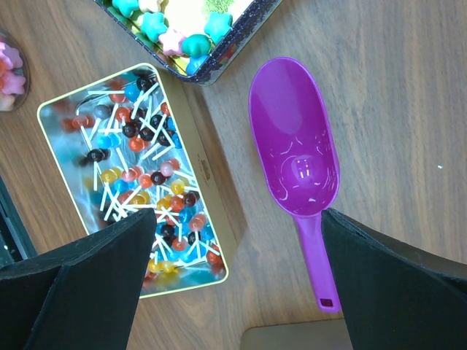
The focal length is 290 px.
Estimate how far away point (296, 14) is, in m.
0.235
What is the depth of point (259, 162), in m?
0.269
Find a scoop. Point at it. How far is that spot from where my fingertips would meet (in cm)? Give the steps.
Where the fingertips would meet: pixel (236, 214), depth ≈ 14.9 cm
Scoop: pixel (292, 136), depth ≈ 23.8 cm
Forward = object depth − fingertip depth = 23.8 − 14.9 = 8.9 cm
Right of the fingertips ≈ 4.6 cm
Down from the fingertips ≈ -5.3 cm
Straight-line distance = √(forward² + right² + down²) = √(8.9² + 4.6² + (-5.3)²) = 11.3 cm
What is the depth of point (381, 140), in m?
0.248
